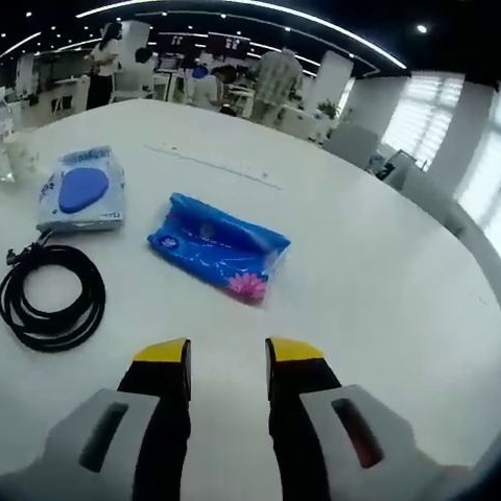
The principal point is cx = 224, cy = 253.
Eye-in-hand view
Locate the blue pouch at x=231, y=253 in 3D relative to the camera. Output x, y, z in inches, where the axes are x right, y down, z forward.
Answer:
[0.2, 0.2, 8.9]
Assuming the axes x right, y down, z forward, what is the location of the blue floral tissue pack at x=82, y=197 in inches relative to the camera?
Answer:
[-7.3, -2.5, 9.3]
